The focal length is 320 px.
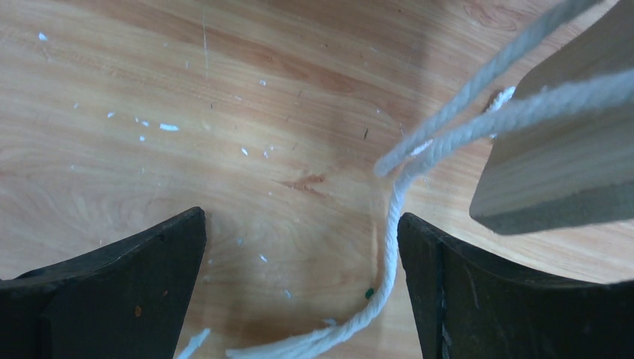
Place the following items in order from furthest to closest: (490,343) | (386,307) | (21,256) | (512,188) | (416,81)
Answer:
(416,81) > (386,307) > (21,256) > (512,188) > (490,343)

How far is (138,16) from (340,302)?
180 mm

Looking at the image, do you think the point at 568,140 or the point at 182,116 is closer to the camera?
the point at 568,140

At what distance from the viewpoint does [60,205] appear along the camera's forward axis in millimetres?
139

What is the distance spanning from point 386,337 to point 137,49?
19.5 cm

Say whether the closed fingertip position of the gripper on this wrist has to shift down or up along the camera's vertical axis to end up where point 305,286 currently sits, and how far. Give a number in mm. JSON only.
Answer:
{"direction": "down", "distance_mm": 36}

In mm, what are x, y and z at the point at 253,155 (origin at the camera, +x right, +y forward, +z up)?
(-31, 166, 12)

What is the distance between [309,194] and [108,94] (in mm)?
109

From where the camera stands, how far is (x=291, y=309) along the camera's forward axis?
0.513 ft

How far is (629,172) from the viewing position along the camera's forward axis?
2.67 inches

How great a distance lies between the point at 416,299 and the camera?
122mm

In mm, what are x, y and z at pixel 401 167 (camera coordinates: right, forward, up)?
(52, 188, 6)

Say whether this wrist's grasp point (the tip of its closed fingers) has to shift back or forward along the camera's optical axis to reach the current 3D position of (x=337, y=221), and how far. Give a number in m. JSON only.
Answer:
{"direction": "forward", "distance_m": 0.022}

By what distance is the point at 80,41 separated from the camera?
154 millimetres

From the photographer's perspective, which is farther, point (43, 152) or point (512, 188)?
point (43, 152)

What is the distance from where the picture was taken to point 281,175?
0.168m

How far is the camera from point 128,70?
0.516 ft

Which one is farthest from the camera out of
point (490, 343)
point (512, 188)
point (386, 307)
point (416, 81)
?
point (416, 81)

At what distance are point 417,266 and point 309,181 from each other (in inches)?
2.88

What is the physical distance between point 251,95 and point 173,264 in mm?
96

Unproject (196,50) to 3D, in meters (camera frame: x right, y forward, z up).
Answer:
(-0.062, 0.168, 0.067)

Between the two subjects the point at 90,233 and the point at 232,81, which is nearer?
the point at 90,233

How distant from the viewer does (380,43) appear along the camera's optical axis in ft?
0.661

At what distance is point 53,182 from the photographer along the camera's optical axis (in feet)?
0.458

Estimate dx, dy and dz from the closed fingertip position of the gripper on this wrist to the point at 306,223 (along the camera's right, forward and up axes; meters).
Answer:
(0.002, 0.017, -0.006)

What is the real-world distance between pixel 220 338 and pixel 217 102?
0.377ft

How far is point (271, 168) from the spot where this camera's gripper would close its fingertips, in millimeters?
33
